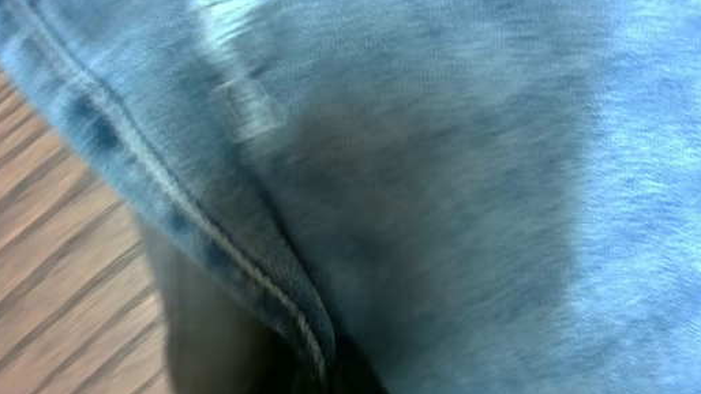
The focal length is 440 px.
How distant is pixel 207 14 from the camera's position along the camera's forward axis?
0.106 m

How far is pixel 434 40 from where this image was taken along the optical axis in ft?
0.373

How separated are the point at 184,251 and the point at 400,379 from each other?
0.065 meters

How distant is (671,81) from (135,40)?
13.7 centimetres

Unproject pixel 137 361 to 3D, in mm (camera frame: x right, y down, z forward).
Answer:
(-58, 45, 115)

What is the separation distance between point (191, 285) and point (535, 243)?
9.0 cm

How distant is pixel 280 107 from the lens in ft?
0.359

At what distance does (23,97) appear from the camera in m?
0.108

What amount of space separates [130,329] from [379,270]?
0.069 m

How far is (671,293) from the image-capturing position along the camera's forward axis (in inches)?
4.83

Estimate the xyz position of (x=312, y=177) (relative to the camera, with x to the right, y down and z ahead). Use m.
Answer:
(-0.010, -0.005, 0.112)

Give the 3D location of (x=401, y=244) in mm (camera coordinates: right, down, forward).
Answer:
(13, 12, 116)

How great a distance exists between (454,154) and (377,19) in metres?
0.039

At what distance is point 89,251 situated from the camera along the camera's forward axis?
0.368ft

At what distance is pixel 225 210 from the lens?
0.355 feet

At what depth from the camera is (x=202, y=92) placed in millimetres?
106

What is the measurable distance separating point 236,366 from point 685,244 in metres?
0.121

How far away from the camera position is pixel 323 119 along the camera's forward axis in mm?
111
